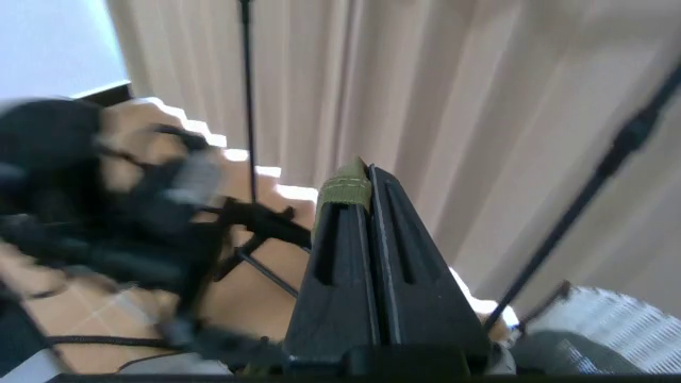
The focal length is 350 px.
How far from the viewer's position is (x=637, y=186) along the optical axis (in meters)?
0.657

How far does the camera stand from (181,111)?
1359mm

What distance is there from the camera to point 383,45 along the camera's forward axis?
2.477ft

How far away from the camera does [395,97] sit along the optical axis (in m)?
0.811

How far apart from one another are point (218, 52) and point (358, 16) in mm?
504

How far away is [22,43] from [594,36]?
198.9 centimetres

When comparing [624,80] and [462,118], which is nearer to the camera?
[624,80]

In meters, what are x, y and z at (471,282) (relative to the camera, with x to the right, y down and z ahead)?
(0.400, 0.272, 1.042)

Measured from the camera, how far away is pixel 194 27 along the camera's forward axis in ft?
3.445

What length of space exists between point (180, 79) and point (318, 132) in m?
0.611

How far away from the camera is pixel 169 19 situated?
1.083m

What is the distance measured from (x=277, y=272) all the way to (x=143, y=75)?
0.964 m

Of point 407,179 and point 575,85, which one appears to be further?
point 407,179

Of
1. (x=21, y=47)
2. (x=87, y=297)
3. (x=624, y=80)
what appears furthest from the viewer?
(x=21, y=47)

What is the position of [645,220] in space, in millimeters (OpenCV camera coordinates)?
(610, 57, 682)

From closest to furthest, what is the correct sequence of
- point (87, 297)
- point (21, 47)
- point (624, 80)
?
1. point (624, 80)
2. point (87, 297)
3. point (21, 47)

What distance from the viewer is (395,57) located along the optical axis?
75.2 cm

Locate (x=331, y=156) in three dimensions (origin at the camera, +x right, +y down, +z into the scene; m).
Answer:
(-0.023, -0.106, 1.037)

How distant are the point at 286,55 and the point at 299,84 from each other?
8.4cm

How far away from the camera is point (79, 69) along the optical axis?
1614mm

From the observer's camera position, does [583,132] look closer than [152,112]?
Yes

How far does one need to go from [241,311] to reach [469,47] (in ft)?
3.012

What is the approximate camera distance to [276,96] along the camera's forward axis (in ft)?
3.350
